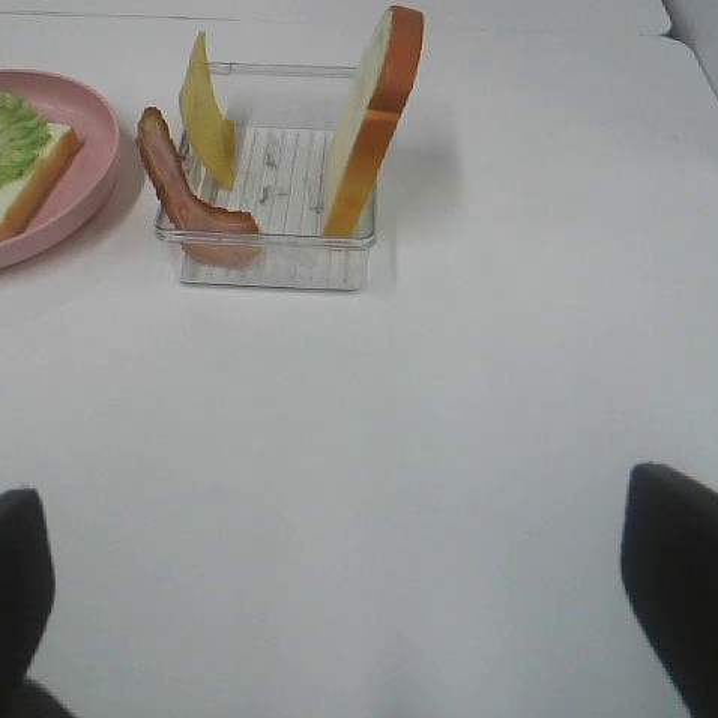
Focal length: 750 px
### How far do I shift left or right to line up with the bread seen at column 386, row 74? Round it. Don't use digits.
right: four centimetres

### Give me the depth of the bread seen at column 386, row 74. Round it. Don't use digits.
forty-two centimetres

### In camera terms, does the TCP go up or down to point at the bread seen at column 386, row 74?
up

